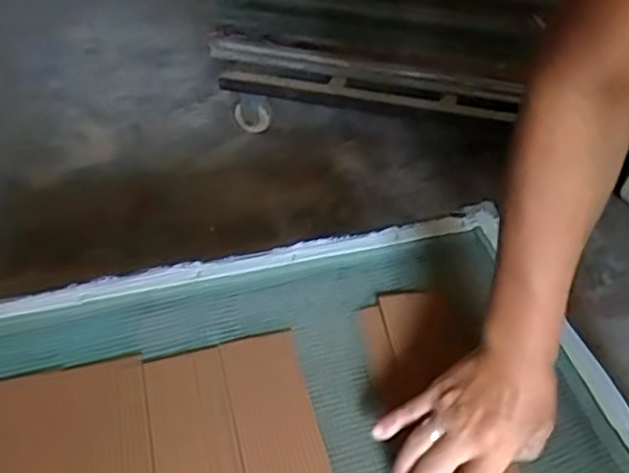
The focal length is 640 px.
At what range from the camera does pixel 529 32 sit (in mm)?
1355

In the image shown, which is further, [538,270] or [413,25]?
[413,25]

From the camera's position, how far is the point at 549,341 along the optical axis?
1.548 feet

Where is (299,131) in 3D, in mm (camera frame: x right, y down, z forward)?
(-39, -275, 1685)

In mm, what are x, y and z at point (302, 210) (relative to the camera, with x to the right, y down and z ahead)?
(-29, -61, 1524)

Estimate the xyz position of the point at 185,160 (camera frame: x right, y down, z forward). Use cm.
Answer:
(-33.5, -19.8, 167.2)

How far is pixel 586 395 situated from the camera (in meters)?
0.540

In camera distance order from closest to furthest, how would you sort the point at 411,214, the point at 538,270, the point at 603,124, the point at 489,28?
the point at 603,124
the point at 538,270
the point at 489,28
the point at 411,214

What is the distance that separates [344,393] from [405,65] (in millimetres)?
1075

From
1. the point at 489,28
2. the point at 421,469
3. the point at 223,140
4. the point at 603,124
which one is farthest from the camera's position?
the point at 223,140

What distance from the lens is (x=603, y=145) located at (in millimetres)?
403

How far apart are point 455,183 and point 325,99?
0.377 meters

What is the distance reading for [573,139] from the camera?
1.296 ft

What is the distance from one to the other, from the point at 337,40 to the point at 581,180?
3.893ft

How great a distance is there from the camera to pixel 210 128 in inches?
70.97

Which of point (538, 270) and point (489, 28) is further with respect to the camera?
point (489, 28)

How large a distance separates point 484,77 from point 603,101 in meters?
1.119

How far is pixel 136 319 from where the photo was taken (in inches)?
24.44

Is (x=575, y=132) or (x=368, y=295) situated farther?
(x=368, y=295)

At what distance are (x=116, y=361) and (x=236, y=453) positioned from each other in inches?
5.54

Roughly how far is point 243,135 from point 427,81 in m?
0.514

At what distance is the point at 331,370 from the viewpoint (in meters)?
0.586

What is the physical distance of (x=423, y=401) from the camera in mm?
513
